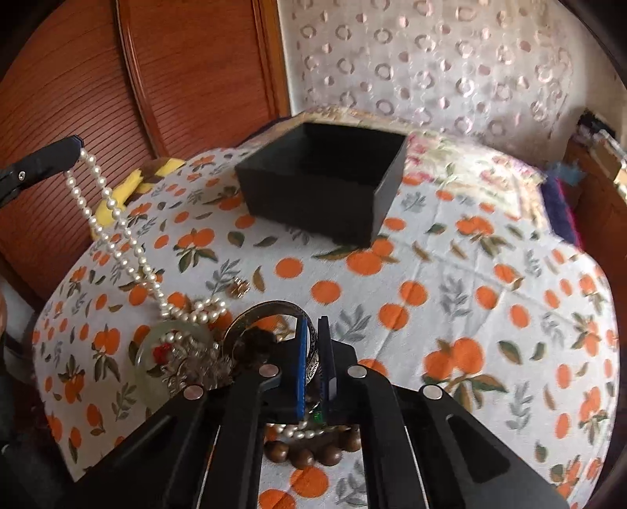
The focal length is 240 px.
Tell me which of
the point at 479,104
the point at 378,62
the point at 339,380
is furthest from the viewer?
the point at 378,62

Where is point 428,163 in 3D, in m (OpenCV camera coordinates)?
(0.450, -0.391, 0.798)

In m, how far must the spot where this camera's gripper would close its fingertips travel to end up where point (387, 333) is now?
0.050

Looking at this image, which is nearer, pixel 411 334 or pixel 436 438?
pixel 436 438

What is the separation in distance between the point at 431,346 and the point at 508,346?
0.065m

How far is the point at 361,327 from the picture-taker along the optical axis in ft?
0.491

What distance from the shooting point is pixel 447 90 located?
4.050 ft

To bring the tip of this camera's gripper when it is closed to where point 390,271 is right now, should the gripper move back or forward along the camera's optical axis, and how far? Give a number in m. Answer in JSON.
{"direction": "forward", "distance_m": 0.045}

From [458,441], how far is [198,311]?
175 millimetres

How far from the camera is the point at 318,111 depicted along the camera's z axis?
1171 millimetres

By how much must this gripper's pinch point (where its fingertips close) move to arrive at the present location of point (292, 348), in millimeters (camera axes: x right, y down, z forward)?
(-9, -2, -35)

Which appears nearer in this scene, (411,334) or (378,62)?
(411,334)

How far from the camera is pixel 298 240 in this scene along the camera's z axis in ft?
0.674

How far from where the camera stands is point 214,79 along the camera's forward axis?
29.08 inches

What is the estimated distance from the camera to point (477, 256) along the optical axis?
0.566ft

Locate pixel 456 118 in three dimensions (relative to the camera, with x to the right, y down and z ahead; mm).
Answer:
(1116, -1130, 1364)

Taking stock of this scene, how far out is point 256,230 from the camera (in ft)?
0.724

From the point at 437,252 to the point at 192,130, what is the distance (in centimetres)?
99.4

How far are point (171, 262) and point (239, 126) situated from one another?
104.5 centimetres

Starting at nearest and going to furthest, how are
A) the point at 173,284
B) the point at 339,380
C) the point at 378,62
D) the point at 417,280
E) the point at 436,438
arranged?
the point at 436,438 → the point at 339,380 → the point at 417,280 → the point at 173,284 → the point at 378,62

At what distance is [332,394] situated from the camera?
7.3 centimetres

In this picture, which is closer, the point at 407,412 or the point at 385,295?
the point at 407,412

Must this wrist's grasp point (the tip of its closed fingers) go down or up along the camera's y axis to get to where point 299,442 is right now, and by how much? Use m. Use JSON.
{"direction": "down", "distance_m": 0.058}

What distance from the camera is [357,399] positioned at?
0.071 m

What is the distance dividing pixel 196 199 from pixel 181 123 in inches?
29.09

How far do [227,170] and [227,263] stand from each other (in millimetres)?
186

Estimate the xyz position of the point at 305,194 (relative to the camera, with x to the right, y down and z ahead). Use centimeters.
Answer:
(-0.5, -5.2, 17.6)
